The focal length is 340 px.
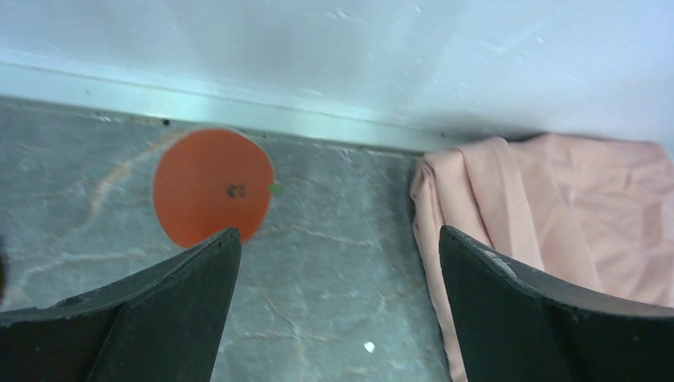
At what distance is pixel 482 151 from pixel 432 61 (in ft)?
0.269

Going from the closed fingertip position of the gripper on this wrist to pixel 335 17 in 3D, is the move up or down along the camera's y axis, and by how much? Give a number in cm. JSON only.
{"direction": "up", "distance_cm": 10.7}

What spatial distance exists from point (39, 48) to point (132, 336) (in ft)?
0.727

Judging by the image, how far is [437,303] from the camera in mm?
259

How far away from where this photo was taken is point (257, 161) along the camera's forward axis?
24.7 centimetres

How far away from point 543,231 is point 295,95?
0.698ft

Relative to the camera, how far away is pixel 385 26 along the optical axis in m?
0.180

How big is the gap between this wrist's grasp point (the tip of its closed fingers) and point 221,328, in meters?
0.058

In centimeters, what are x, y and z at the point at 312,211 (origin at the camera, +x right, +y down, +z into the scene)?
(-2.2, 1.4, 25.5)

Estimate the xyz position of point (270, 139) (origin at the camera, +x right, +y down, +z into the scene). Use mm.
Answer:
(-53, -38, 253)

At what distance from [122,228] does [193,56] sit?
0.375 feet

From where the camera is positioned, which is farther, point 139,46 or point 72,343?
point 139,46

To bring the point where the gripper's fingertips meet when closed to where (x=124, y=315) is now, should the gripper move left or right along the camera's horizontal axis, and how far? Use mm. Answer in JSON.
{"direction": "left", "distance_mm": 43}

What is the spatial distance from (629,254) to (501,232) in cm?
14.2

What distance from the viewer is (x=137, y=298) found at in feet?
0.251

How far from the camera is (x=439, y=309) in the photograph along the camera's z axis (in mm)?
258

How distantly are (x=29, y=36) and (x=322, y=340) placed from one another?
0.255 m

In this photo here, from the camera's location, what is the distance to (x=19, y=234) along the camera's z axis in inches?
7.61

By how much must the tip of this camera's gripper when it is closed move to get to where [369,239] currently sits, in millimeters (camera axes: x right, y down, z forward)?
(23, 18, 118)

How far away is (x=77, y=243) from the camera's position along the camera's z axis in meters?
0.202

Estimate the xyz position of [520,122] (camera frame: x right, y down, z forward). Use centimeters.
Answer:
(15.6, -6.0, 29.9)

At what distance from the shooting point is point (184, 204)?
22.5cm

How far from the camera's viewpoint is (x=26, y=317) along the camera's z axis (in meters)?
0.054

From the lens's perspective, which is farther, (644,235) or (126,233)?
(644,235)

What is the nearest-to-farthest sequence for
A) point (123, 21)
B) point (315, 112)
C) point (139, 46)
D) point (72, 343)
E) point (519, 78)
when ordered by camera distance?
point (72, 343)
point (123, 21)
point (139, 46)
point (519, 78)
point (315, 112)

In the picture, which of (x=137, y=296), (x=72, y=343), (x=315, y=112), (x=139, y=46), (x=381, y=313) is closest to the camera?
(x=72, y=343)

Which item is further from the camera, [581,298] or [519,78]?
[519,78]
